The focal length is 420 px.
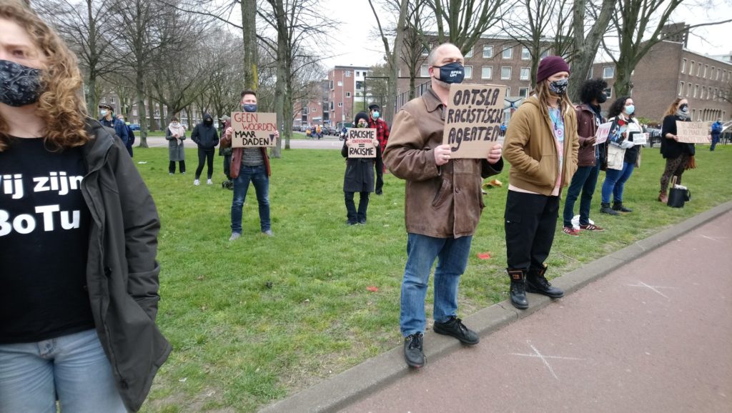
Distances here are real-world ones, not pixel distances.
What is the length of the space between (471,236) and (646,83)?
70.5 meters

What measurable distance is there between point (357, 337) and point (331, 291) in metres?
0.95

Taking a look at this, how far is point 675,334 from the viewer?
3.69 m

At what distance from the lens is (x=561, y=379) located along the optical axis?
301cm

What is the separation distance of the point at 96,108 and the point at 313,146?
584 inches

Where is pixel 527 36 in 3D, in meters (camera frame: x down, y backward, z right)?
(-9.82, -24.55, 9.36)

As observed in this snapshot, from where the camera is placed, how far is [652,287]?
4727 mm

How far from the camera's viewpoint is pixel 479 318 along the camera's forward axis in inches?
149

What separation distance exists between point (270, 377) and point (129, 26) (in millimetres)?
25568

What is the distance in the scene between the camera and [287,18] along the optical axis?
17984 millimetres

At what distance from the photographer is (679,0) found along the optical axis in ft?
72.1

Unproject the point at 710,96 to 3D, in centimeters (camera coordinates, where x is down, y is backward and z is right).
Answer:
(-1656, -6406, 5205)

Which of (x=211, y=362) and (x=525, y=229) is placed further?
(x=525, y=229)

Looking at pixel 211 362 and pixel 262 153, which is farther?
pixel 262 153

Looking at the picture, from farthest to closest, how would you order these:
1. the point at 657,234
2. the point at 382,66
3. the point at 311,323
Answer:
1. the point at 382,66
2. the point at 657,234
3. the point at 311,323

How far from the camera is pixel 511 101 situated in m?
21.0

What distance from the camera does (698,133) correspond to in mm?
8586

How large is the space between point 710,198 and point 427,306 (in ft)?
32.8

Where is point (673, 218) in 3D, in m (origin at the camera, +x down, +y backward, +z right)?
(0.22, -7.98, 5.77)

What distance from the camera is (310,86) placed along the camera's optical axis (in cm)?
5134

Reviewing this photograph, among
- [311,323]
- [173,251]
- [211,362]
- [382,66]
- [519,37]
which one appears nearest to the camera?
[211,362]

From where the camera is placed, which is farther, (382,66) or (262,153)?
(382,66)

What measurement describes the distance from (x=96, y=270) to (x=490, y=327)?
10.0ft
